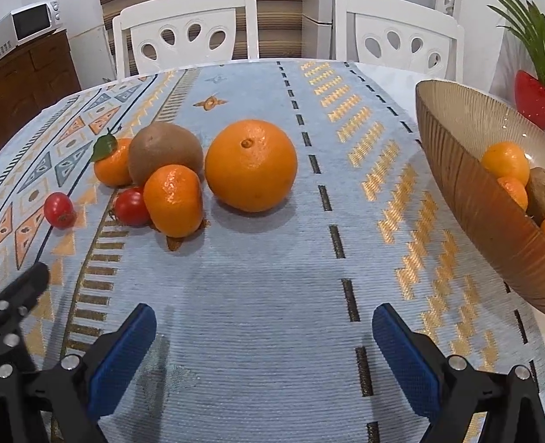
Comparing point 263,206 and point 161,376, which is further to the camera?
point 263,206

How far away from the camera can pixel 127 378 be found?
0.07 m

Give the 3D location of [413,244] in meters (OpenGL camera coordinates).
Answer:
(0.096, -0.015, -0.165)

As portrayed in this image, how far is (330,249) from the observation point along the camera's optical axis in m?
0.16

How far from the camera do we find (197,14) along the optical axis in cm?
48.7

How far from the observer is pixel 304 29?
115.9cm

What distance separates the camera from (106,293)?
0.14m

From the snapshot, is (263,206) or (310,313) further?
(263,206)

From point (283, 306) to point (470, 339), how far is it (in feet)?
0.39

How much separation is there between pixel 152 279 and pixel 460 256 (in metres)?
0.21

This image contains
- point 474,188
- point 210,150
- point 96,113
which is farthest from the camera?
point 96,113

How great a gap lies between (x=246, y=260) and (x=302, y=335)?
56mm

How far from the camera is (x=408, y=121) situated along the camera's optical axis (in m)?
0.29

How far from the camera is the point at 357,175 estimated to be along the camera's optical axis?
212mm

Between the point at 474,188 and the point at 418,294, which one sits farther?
the point at 418,294

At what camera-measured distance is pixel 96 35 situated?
1.20 m

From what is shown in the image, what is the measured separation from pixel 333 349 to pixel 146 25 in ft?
2.44

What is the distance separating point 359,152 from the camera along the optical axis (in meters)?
0.23

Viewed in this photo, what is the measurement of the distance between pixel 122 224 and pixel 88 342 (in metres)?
0.09

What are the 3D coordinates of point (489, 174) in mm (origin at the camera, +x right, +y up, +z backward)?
(97, 22, -90)

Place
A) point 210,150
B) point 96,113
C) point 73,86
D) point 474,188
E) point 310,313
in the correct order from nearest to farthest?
point 474,188 → point 310,313 → point 210,150 → point 96,113 → point 73,86

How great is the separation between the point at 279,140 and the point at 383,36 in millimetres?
581

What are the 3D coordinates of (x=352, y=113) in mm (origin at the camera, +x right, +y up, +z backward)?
(94, 127, -290)
